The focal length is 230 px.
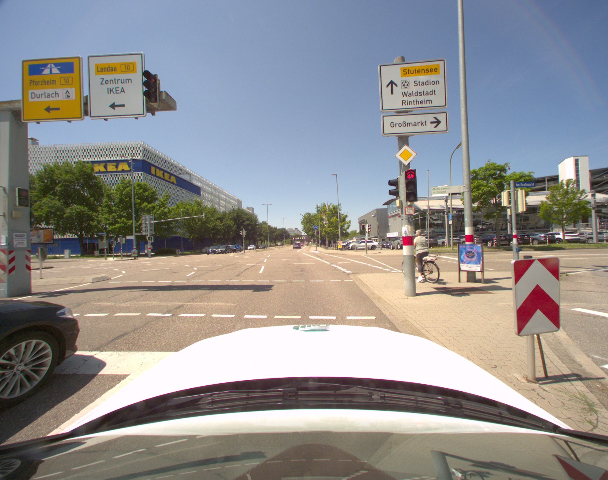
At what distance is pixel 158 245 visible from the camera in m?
64.6

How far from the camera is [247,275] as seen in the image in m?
9.92

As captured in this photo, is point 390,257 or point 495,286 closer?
point 495,286

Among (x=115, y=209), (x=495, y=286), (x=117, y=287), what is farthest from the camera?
(x=115, y=209)

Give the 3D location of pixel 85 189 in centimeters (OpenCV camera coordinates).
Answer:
(-4415, -959, 4513)

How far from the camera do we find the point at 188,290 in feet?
23.0

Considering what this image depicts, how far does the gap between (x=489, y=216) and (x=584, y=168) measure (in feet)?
300

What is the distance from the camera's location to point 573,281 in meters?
7.05

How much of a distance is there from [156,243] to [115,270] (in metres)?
57.6

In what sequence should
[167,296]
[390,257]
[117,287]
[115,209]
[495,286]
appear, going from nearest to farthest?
[167,296] → [495,286] → [117,287] → [390,257] → [115,209]

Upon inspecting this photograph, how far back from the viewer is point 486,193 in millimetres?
19077

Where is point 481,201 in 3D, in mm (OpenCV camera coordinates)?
(15644, -3289, 20571)

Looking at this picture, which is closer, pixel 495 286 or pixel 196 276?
pixel 495 286

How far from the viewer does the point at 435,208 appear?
40.7 m

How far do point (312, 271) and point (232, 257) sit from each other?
575 inches

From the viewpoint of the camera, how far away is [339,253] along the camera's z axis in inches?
972

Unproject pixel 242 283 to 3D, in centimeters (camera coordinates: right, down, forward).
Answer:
(-237, 159, 816)

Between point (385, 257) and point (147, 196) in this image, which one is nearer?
point (385, 257)

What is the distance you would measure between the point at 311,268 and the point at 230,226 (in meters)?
63.3

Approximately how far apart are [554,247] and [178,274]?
28.6 meters

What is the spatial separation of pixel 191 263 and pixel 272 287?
1308 cm

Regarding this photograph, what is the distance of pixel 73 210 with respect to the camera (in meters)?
41.4

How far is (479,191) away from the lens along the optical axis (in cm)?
1933
